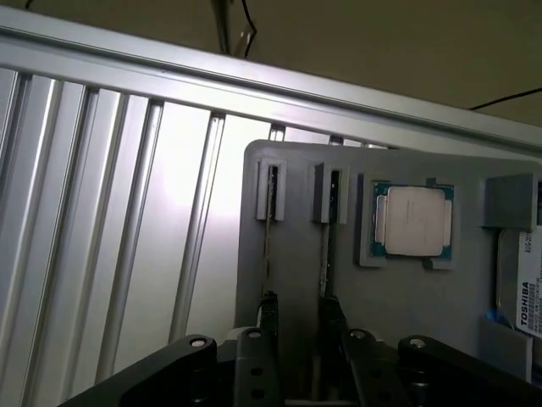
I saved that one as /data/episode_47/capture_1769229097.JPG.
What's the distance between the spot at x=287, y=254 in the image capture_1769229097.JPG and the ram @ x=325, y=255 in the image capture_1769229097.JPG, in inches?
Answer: 0.9 inches
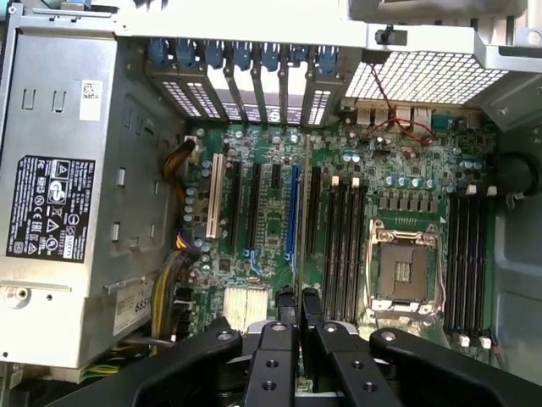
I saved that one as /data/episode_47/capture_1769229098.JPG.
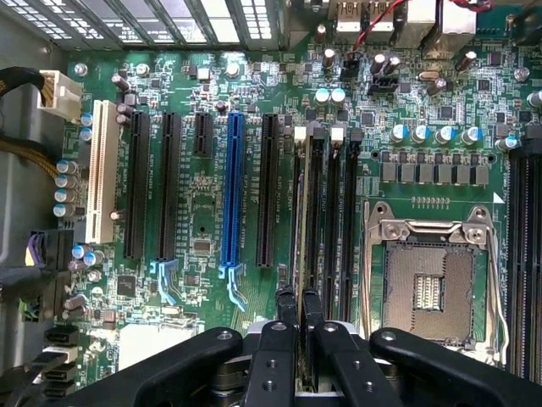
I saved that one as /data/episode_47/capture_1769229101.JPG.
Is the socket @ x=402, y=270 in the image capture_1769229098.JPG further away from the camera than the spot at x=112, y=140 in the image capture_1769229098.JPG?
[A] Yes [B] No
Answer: A
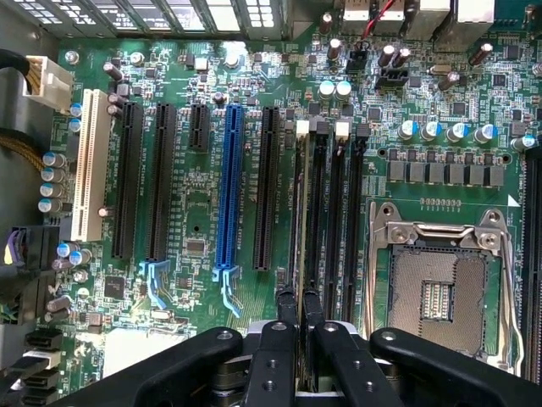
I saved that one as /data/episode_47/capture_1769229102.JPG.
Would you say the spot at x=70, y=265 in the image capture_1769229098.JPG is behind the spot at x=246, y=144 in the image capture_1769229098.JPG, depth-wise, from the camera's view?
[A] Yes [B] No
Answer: B
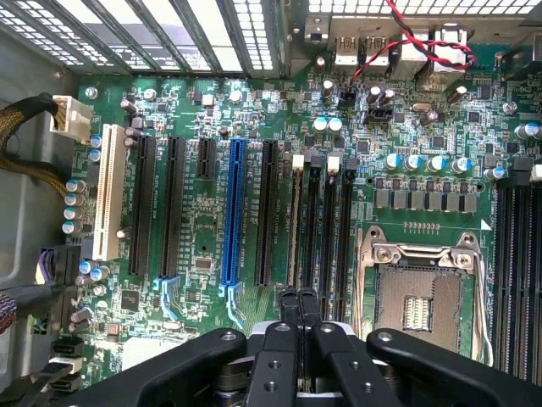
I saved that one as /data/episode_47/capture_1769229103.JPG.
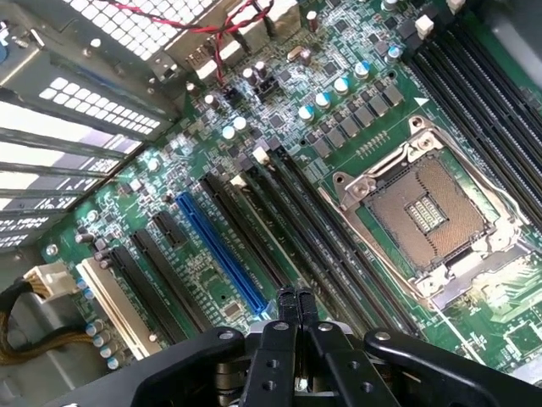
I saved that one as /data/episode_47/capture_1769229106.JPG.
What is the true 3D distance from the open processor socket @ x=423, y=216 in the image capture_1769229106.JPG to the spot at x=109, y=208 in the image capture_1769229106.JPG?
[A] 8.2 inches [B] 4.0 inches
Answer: A
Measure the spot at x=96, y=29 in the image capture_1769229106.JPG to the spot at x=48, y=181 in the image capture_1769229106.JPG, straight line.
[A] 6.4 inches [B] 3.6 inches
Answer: B
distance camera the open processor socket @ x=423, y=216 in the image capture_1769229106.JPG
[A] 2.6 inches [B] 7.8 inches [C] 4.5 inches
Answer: B
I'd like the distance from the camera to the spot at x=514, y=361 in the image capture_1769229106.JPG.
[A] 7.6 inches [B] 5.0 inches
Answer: A
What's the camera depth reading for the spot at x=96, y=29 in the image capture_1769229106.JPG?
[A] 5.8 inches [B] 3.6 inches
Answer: A
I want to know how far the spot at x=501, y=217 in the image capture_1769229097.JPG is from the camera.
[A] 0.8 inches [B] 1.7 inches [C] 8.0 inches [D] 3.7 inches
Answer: C
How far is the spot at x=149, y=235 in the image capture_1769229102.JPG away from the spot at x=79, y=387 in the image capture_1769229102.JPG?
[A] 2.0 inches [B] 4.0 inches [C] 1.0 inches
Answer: B
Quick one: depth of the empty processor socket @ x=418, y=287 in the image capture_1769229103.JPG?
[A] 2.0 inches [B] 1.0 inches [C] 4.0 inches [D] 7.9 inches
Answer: D
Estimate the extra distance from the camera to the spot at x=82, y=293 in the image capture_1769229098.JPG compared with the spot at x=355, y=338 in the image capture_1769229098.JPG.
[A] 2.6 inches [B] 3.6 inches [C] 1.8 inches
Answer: B
